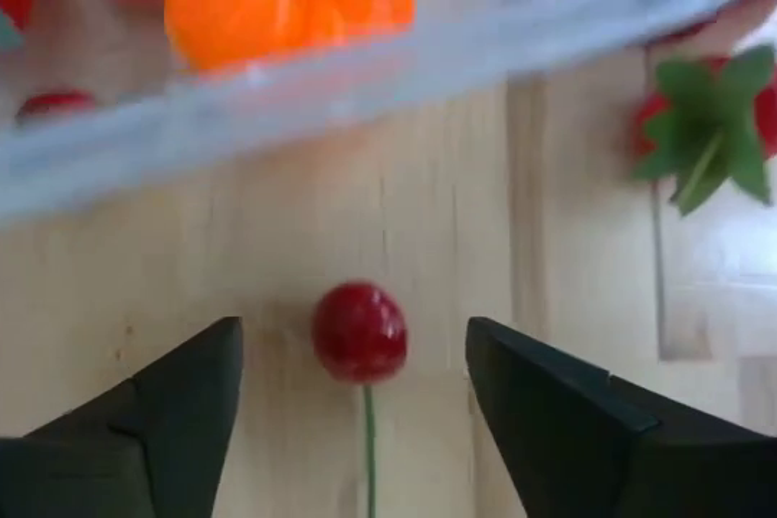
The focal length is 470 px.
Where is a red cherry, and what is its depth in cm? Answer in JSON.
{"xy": [360, 331], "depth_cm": 10.3}
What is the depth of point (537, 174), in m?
0.13
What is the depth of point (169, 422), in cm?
6.4
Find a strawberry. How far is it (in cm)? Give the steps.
Position in the image: (714, 117)
Edge pixels: (706, 58), (712, 193)
Apparent span = sqrt((712 - 706)**2 + (193 - 58)**2) = 135 px
Physical span ~ 3.2 cm
Distance from the camera = focal length * physical span / apparent span = 470 * 3.2 / 135 = 11.1 cm
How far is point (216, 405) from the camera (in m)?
0.08
